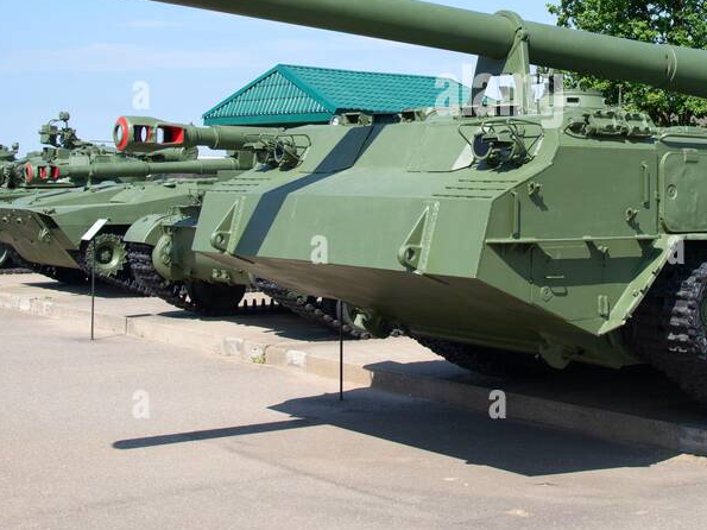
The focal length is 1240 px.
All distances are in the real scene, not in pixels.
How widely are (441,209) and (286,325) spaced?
9.07m

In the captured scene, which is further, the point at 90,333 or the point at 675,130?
the point at 90,333

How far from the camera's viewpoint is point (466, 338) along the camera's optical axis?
29.8 ft

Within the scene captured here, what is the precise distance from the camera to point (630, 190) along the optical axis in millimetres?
8058

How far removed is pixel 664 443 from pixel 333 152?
3.40 m

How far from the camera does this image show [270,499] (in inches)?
309

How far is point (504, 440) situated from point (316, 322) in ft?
21.2

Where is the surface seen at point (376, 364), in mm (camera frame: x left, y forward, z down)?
(-236, 12558, 983)

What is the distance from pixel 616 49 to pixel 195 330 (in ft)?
26.3

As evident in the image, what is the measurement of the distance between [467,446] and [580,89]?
280cm

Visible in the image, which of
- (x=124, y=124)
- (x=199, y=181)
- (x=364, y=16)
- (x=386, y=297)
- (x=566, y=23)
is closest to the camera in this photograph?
(x=364, y=16)

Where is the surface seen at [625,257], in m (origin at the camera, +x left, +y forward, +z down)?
(-1.78, 8.03, -0.04)

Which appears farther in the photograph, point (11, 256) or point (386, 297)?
point (11, 256)

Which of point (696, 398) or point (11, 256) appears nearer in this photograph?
point (696, 398)

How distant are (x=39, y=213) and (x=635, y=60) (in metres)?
12.5

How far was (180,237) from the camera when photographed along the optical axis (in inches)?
650

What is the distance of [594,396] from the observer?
10.5 m

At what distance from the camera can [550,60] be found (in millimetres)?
8339

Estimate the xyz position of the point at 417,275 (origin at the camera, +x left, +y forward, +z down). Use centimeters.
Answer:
(-40, 772, 6)

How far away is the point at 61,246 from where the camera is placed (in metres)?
19.7

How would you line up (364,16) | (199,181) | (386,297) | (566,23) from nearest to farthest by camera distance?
(364,16), (386,297), (199,181), (566,23)

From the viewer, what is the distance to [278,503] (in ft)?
25.5

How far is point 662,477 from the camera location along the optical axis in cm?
831
